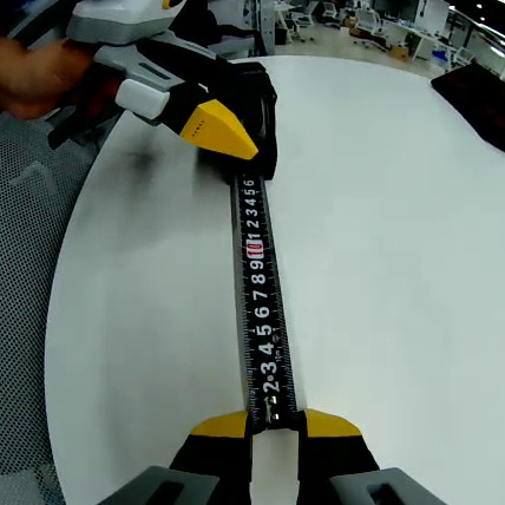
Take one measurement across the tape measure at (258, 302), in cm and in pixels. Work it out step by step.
Real size ≈ 2.2 cm
Endpoints: (237, 305), (281, 300)
Size in the image = √((281 - 237)² + (305 - 300)²) = 44 px
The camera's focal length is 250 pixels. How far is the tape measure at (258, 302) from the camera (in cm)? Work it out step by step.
Distance = focal length × real size / size in the image = 250 × 2.2 / 44 = 12.5 cm
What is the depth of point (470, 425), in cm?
11.3
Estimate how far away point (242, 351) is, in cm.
13.7
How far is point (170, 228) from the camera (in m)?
0.170
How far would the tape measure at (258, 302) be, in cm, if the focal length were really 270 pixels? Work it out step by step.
Distance = focal length × real size / size in the image = 270 × 2.2 / 44 = 13.5 cm
